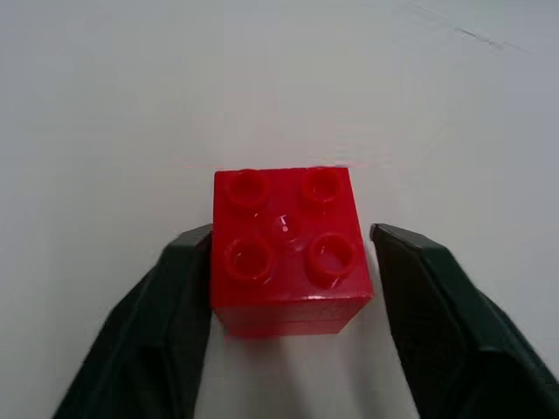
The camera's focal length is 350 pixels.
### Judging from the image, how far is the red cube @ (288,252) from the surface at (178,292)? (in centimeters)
2.6 centimeters

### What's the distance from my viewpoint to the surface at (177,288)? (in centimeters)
6.5 centimeters

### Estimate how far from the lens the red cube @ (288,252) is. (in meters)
0.078 meters

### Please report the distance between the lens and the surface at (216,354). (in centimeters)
9.3 centimeters

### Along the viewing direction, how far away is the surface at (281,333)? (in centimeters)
9.2 centimeters

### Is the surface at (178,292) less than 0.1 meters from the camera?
yes

